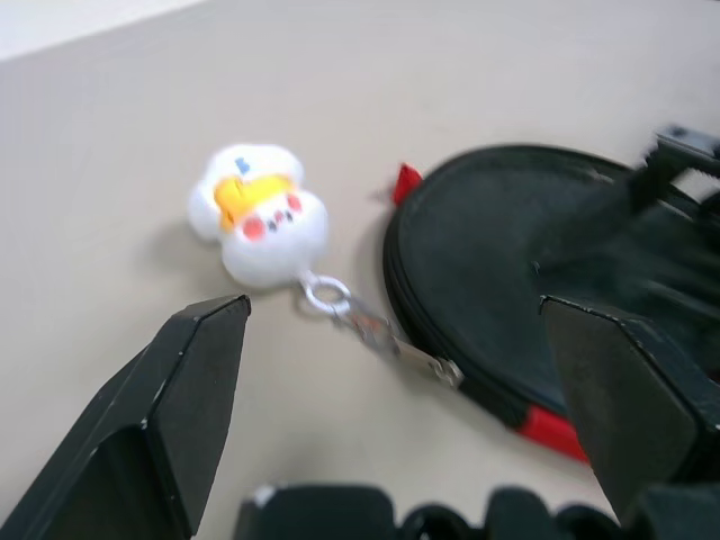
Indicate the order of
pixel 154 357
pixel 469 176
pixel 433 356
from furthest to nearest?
pixel 469 176
pixel 433 356
pixel 154 357

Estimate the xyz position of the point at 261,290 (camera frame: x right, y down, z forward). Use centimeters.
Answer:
(-4.7, 0.9, 21.1)

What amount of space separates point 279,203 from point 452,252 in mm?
85

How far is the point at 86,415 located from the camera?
0.061 meters

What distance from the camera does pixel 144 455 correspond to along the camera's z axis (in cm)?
6.0

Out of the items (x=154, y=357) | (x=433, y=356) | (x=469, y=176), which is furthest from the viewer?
(x=469, y=176)

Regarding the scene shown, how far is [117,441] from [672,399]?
3.05 inches

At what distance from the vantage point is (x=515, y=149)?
27.5 centimetres

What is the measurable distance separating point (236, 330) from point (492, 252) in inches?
6.04

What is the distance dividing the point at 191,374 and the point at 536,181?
0.792ft

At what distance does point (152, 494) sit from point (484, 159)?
9.90 inches

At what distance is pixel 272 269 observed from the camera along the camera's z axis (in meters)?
0.192

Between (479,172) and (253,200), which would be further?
(479,172)

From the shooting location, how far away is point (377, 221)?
0.250 metres

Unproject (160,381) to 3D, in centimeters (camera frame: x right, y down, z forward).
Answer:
(-2.9, 1.6, 6.4)

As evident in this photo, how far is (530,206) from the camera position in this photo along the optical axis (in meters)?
0.245

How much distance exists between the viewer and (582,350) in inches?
3.43

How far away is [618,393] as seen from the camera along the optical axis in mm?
74

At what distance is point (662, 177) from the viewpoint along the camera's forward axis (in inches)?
7.50

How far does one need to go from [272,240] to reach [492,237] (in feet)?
0.362

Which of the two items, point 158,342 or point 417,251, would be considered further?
point 417,251

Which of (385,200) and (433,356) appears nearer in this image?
(433,356)

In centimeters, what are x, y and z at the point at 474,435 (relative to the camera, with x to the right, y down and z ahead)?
(4.5, 6.5, 17.5)
